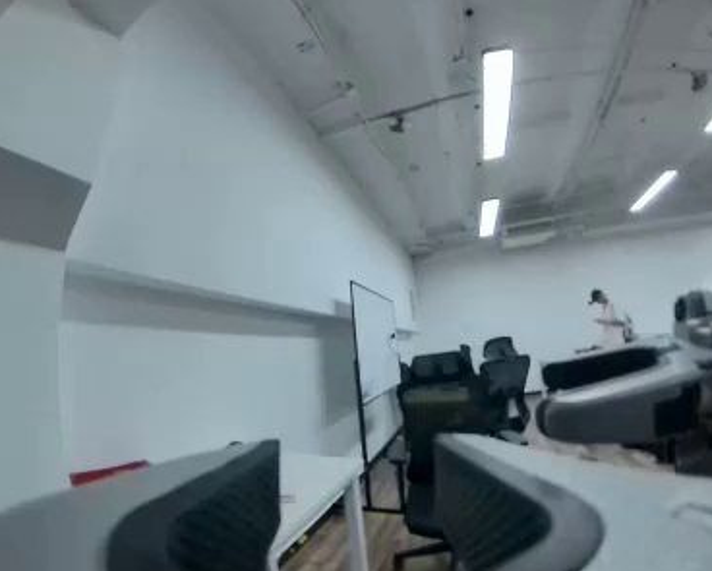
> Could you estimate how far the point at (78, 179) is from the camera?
0.49 m
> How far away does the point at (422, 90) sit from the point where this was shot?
1.99 m
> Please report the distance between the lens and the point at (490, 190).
3.46 m
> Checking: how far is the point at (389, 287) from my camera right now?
3.31 m
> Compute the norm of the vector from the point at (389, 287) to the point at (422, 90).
2.01 m
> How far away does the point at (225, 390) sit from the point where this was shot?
1.17 m
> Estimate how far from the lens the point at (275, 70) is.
1.60 m
